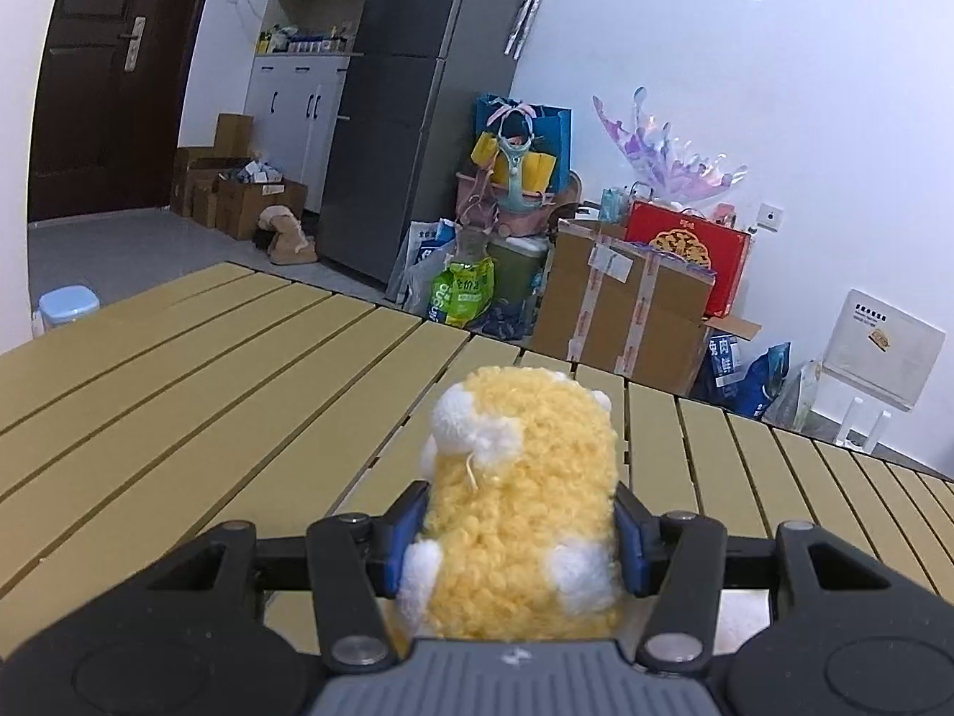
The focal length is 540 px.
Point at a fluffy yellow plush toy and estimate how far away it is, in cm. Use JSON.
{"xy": [519, 507], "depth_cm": 11.4}
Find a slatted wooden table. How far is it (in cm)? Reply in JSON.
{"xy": [162, 385], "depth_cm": 35.5}
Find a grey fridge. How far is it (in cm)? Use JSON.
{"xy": [421, 83], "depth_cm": 184.9}
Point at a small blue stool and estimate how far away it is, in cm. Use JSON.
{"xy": [65, 306], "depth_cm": 69.6}
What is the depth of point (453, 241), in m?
2.053
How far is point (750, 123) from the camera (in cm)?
179.2
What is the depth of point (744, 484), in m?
0.441
